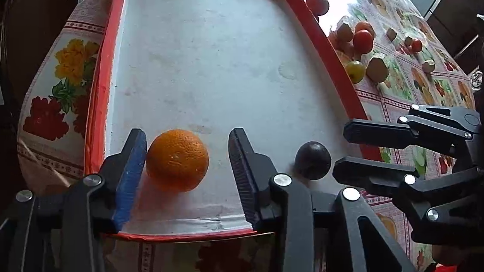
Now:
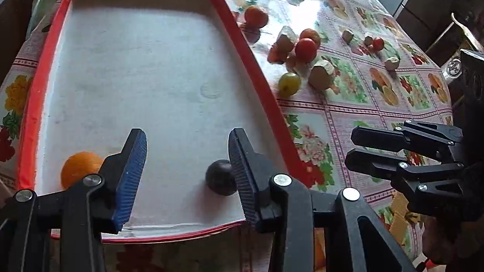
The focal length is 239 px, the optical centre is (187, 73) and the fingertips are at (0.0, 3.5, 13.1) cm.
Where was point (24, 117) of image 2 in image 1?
[93, 84]
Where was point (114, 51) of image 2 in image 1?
[183, 22]
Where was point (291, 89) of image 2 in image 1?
[356, 77]
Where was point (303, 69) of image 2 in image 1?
[360, 60]
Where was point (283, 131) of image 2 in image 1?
[359, 116]
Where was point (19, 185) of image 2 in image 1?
[86, 166]
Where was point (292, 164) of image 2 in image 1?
[366, 151]
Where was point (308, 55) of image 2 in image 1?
[365, 47]
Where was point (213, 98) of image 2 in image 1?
[291, 79]
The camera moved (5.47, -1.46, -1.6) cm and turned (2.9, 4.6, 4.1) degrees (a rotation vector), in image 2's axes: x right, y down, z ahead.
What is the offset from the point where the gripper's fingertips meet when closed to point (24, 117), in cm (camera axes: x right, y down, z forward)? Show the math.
Same point in image 1: (93, 84)
Lens distortion: too large to triangulate
Depth by eye ≈ 14.4 cm
Right of the camera ≈ -12.0 cm
Down from the camera ≈ 3.2 cm
From the fingertips = (right, down, depth) − fingertips = (-12.0, 3.2, 14.4) − (0.0, 3.5, 13.1) = (-12.0, -0.3, 1.3) cm
Between the fingers? no
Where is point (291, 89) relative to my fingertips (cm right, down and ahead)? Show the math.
Same point in image 1: (356, 77)
Lens distortion: too large to triangulate
Depth by eye ≈ 24.5 cm
Right of the camera ≈ 11.5 cm
Down from the camera ≈ 1.8 cm
From the fingertips = (right, down, depth) − fingertips = (11.5, 1.8, 24.5) − (0.0, 3.5, 13.1) = (11.5, -1.7, 11.4) cm
Between the fingers? no
